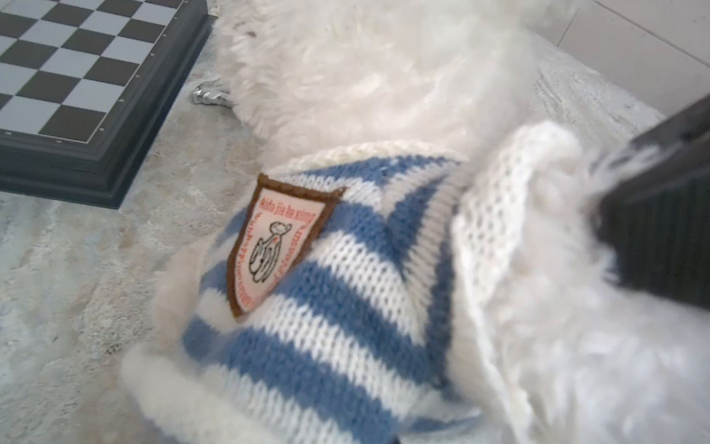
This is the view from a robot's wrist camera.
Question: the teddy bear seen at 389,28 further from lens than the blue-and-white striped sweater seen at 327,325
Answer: yes

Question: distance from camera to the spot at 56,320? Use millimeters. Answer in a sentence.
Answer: Looking through the camera, the spot at 56,320 is about 208 mm away.

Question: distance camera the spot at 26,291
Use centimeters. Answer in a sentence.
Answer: From the lens, the spot at 26,291 is about 21.4 cm away.

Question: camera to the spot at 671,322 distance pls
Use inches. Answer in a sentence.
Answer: The camera sees the spot at 671,322 at a depth of 2.5 in.

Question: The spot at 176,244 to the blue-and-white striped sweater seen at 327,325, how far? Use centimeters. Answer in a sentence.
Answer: The segment joining the spot at 176,244 and the blue-and-white striped sweater seen at 327,325 has a length of 20.8 cm.

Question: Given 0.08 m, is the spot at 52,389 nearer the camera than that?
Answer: no

